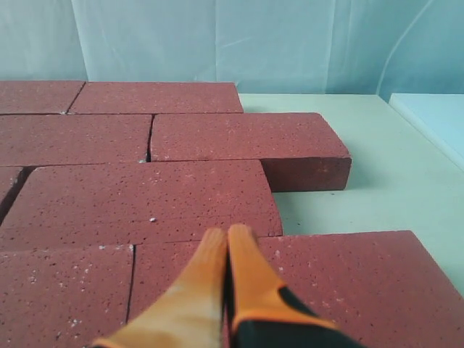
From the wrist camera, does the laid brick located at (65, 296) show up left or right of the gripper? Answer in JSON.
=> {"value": "left"}
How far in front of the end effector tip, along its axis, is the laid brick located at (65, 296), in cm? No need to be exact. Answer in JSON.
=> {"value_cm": 9}
